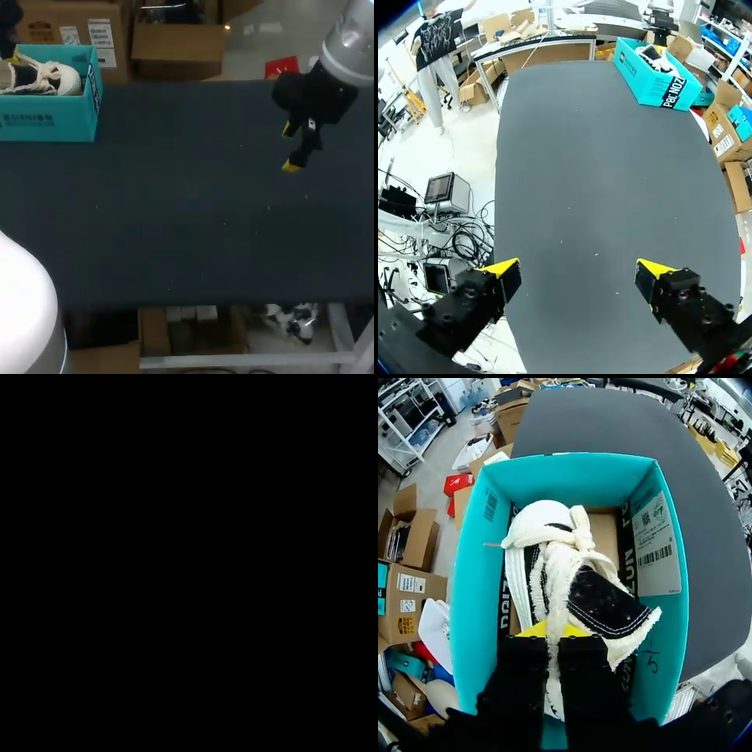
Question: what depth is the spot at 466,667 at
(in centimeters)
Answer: The distance between the lens and the spot at 466,667 is 12.5 cm.

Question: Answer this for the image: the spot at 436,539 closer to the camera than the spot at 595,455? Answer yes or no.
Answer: No.

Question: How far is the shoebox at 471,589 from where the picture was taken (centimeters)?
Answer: The shoebox at 471,589 sits 15.1 cm from the camera.

